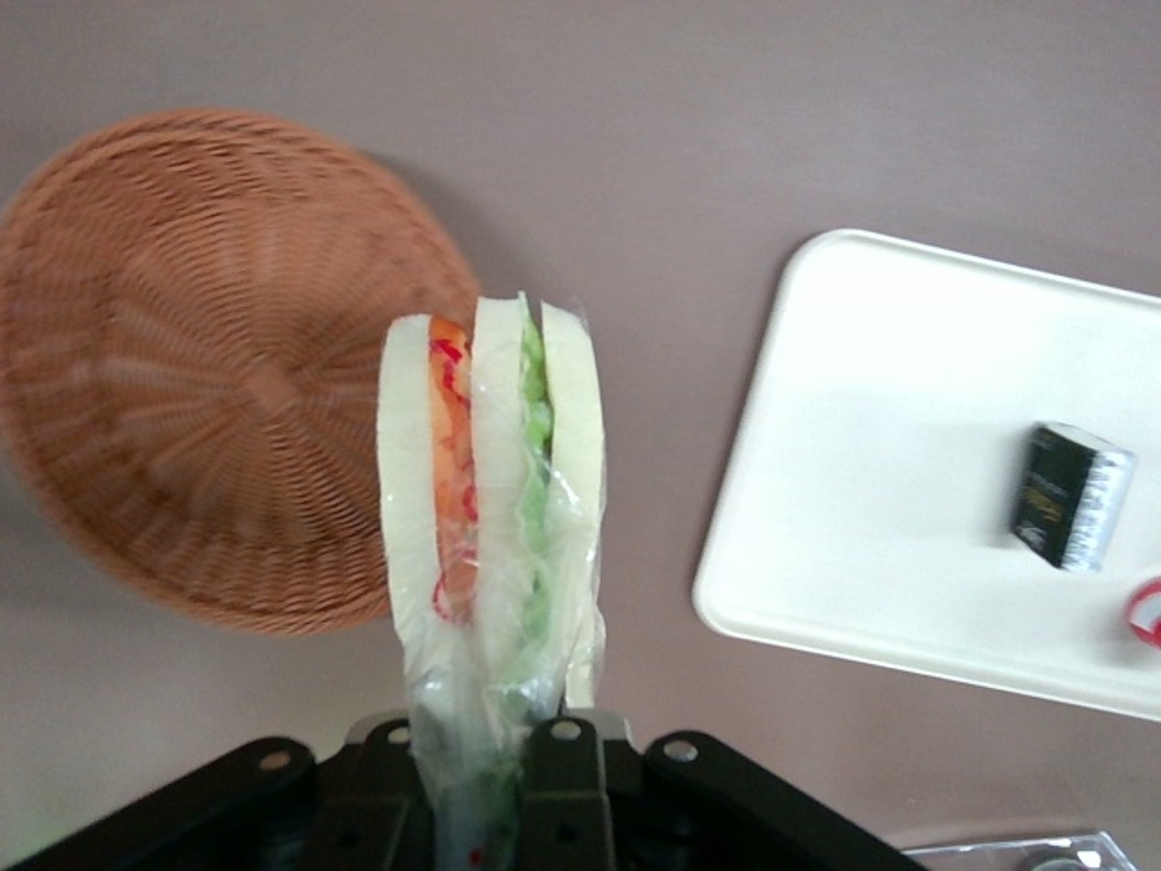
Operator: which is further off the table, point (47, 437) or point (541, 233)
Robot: point (47, 437)
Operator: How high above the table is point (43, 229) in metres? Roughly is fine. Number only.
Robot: 0.05
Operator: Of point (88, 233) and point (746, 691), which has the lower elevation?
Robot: point (746, 691)
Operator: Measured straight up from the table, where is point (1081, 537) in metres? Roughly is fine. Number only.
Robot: 0.06
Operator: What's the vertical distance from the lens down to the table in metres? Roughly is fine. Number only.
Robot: 0.42
